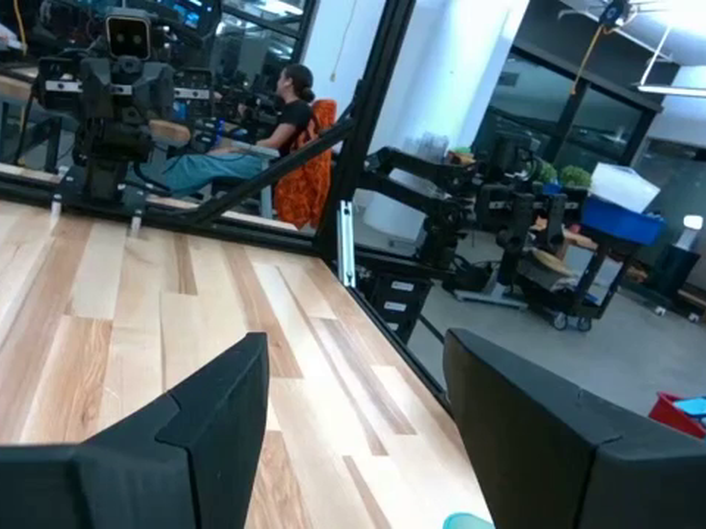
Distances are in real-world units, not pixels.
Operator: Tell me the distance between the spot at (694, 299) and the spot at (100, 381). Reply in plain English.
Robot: My estimate is 5.2 m.
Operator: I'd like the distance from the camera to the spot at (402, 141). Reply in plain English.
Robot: Maybe 3.6 m.
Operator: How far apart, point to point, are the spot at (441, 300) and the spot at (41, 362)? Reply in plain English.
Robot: Around 3.0 m, point to point.
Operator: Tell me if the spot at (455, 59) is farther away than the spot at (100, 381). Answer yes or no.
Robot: Yes.
